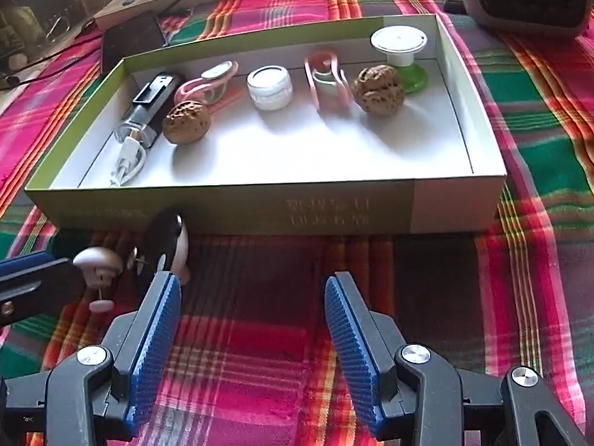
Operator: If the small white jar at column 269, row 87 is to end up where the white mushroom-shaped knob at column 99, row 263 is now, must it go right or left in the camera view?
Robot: left
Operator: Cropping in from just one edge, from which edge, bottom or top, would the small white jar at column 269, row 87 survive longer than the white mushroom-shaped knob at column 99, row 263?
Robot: bottom
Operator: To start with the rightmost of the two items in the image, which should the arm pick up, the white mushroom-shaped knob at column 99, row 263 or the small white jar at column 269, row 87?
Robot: the small white jar
